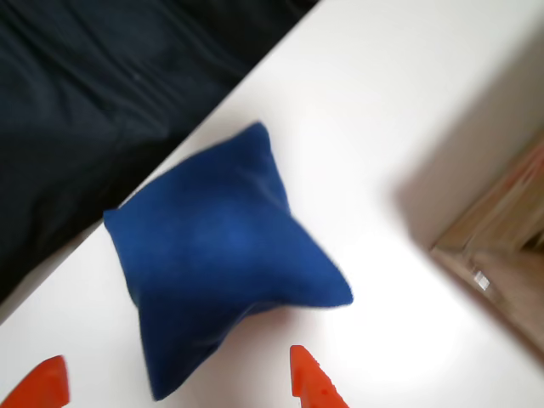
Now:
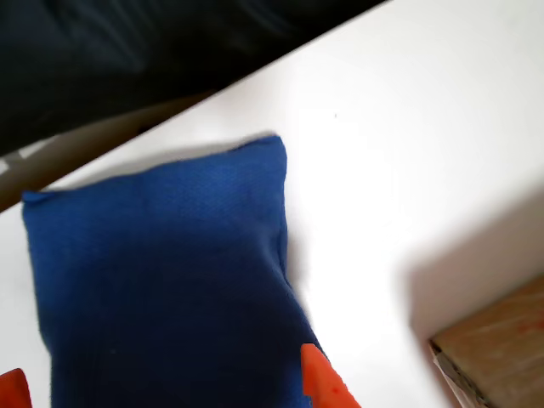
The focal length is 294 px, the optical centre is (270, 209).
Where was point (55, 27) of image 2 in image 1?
[103, 118]
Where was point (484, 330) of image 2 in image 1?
[469, 213]
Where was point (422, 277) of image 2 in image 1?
[406, 194]
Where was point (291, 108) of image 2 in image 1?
[263, 101]
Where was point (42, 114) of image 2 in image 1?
[104, 185]
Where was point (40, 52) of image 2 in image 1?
[95, 137]
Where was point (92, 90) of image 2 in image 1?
[135, 158]
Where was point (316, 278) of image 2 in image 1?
[319, 219]
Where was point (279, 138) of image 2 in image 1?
[260, 123]
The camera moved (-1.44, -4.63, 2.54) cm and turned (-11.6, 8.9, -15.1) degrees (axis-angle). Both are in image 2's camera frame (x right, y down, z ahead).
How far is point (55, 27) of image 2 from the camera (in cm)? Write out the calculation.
In image 1: (103, 118)
Lens distortion: small
With the camera's turn undone = (103, 118) rotated by (11.6, -8.9, 15.1) degrees = (59, -26)
Shift in y = -26 − 27 = -53 px
Pixels from centre = -26 − 209 = -235 px
Depth = (focal length × move down − pixels from centre × move ahead) ÷ shift = (294 × (-4.63) − (-235) × 2.54) ÷ (-53) = (-1361.22 − (-596.9)) ÷ (-53) = -764.32 ÷ (-53) = 14.4 cm
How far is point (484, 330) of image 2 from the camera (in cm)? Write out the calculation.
In image 1: (469, 213)
Lens distortion: small
With the camera's turn undone = (469, 213) rotated by (11.6, -8.9, 15.1) degrees = (409, 198)
Shift in y = 198 − 330 = -132 px
Pixels from centre = 198 − 209 = -11 px
Depth = (focal length × move down − pixels from centre × move ahead) ÷ shift = (294 × (-4.63) − (-11) × 2.54) ÷ (-132) = (-1361.22 − (-27.94)) ÷ (-132) = -1333.28 ÷ (-132) = 10.1 cm
